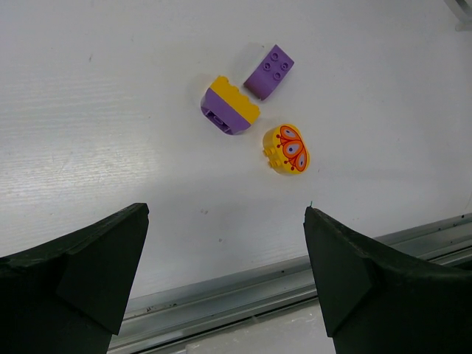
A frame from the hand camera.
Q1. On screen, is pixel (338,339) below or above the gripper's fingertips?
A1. In the picture, pixel (338,339) is below the gripper's fingertips.

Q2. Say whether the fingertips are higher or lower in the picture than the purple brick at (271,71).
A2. In the picture, the fingertips appear lower than the purple brick at (271,71).

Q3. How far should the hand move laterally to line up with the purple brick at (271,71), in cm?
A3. Best guess: 4.5 centimetres right.

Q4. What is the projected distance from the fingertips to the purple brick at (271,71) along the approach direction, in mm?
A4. 226 millimetres ahead.

